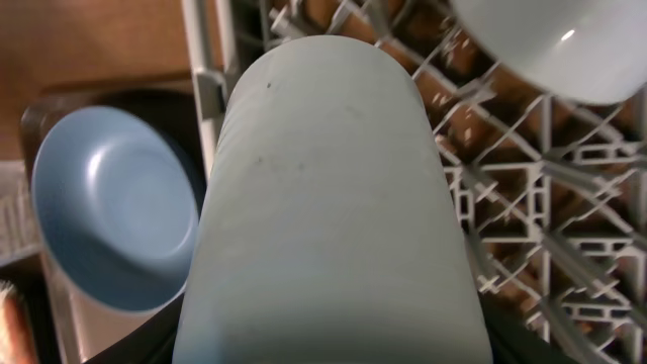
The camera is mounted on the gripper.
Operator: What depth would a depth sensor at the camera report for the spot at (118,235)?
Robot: 37.3 centimetres
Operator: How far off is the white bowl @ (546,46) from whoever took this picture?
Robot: 13.7 centimetres
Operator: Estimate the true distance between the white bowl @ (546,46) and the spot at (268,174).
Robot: 13.7 centimetres
